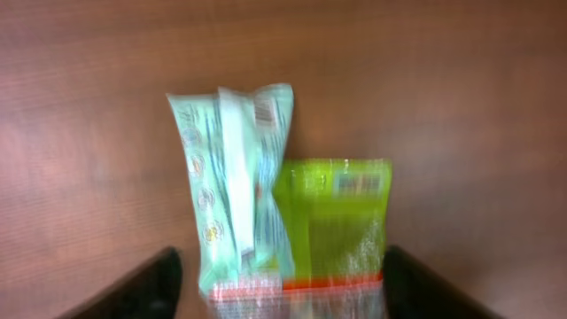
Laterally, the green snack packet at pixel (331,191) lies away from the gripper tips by 0.037 meters right.
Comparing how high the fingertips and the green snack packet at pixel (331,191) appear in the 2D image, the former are lower.
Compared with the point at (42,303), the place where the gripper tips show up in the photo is higher.
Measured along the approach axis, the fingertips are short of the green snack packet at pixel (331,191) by 0.116 meters.
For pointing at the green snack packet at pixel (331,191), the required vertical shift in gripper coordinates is down.
